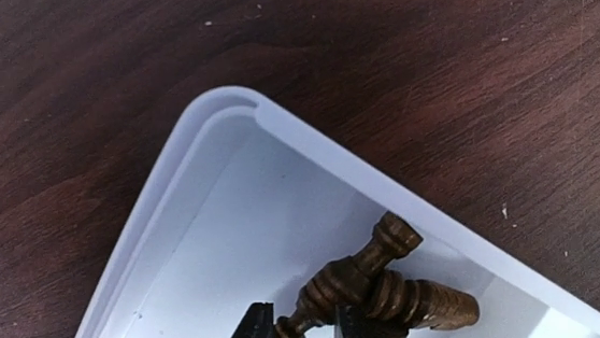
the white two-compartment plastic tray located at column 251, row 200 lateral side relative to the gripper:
Left
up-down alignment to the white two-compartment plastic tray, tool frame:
0.02 m up
